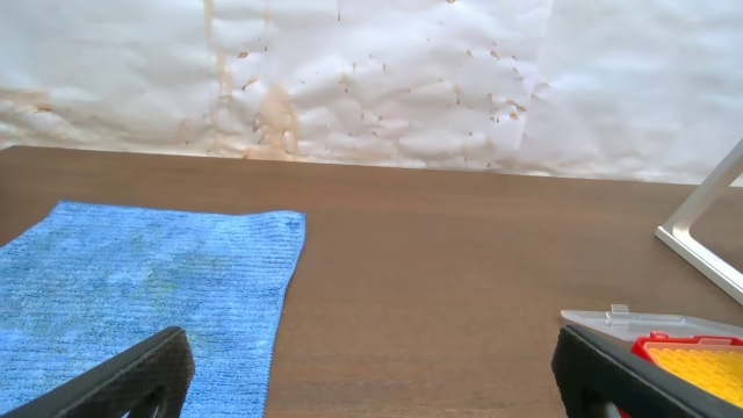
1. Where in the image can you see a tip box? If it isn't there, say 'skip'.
(697,353)
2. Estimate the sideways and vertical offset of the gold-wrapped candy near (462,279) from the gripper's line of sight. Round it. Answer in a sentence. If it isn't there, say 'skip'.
skip
